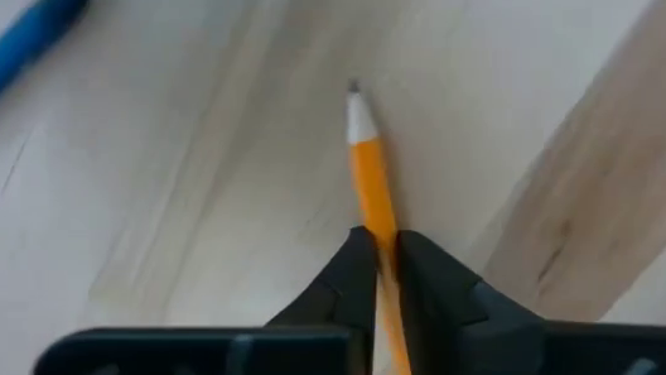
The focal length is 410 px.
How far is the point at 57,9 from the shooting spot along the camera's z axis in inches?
3.63

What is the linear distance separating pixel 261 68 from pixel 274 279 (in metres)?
0.055

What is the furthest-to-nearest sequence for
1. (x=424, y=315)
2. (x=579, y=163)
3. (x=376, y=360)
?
(x=376, y=360) → (x=579, y=163) → (x=424, y=315)

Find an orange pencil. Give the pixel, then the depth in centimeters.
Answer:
(373,193), 9.8 centimeters

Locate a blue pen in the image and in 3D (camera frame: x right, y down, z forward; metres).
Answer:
(17, 51), at (-0.072, -0.031, 0.096)

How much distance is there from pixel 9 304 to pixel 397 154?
11.8 centimetres

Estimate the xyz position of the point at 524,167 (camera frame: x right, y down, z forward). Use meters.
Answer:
(0.046, -0.005, 0.095)

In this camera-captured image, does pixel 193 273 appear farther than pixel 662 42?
Yes

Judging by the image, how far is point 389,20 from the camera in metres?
0.087

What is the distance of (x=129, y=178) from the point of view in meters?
0.105

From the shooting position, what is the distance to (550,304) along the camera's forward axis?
0.107 meters

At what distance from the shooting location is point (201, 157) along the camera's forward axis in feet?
0.332

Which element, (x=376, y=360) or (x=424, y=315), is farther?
(x=376, y=360)

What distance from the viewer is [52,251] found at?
0.373 feet

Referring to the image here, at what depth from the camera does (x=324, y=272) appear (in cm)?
7.8

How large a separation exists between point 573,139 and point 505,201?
21 mm

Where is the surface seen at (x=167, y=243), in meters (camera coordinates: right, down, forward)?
(-0.043, 0.015, 0.110)

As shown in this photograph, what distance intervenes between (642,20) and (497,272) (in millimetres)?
66

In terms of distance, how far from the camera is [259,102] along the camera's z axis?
9.5cm
